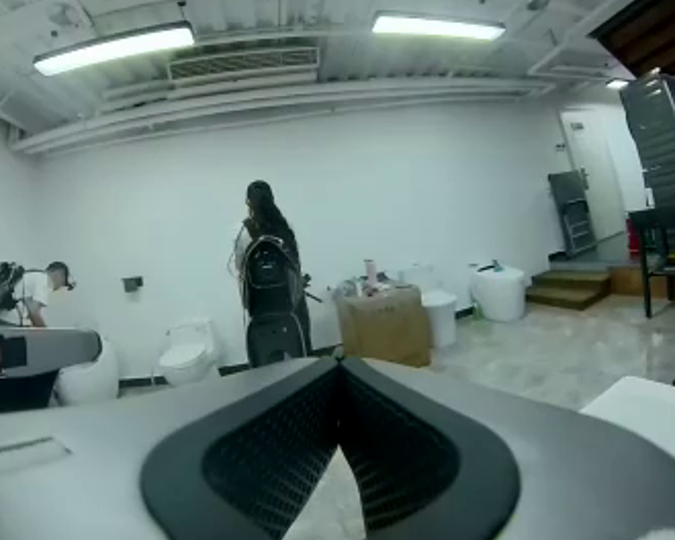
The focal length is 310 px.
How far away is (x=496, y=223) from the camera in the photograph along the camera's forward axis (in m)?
3.30

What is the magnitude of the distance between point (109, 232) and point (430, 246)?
324.5 cm

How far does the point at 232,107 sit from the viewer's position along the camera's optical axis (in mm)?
2432

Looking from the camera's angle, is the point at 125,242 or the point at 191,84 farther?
the point at 125,242

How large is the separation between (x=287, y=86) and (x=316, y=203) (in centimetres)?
112.9

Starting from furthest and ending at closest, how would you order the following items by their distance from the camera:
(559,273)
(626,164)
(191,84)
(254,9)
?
(626,164) → (559,273) → (191,84) → (254,9)

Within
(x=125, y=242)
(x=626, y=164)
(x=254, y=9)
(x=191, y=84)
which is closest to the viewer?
(x=254, y=9)

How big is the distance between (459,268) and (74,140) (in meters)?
4.10

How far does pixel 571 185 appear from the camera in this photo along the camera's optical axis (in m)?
3.30

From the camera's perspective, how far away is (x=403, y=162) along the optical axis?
10.122 feet

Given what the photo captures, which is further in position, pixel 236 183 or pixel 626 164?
pixel 626 164

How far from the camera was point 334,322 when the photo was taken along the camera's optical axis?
306.4cm

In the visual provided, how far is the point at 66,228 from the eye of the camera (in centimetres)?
254.3

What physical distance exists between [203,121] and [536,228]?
13.110 ft

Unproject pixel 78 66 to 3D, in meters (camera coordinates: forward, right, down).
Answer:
(1.415, -1.754, -1.254)

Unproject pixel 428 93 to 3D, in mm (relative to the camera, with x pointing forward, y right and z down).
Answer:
(2775, 952, -1805)

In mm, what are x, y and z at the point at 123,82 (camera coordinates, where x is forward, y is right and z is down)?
(2162, -1988, -1613)

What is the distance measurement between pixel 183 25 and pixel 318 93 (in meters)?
1.32

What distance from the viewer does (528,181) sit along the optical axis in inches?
132.69

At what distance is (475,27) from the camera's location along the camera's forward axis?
1.75m

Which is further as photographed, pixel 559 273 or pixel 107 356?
pixel 559 273

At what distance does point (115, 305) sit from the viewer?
2666 mm

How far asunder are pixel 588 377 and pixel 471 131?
111.62 inches
